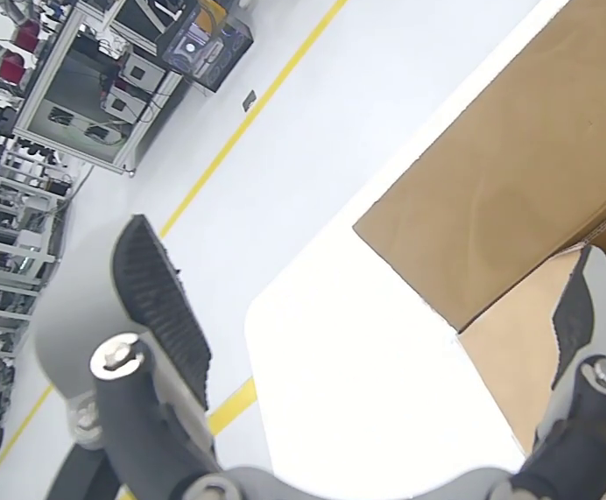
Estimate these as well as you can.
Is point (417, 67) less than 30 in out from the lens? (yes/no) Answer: no
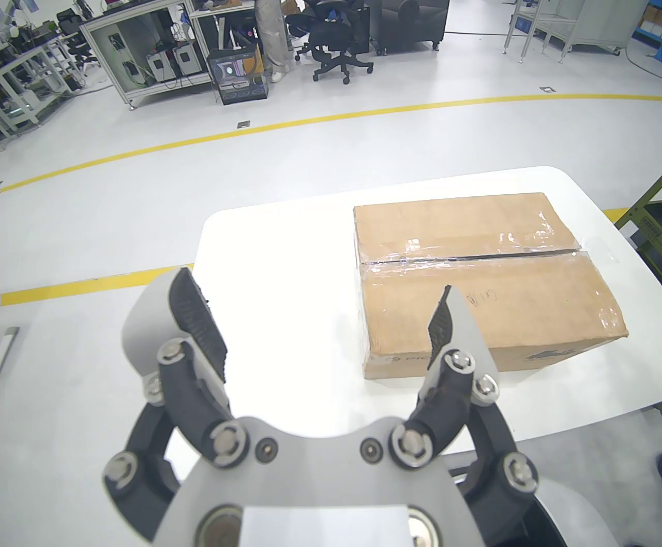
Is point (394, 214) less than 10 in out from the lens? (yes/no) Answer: no
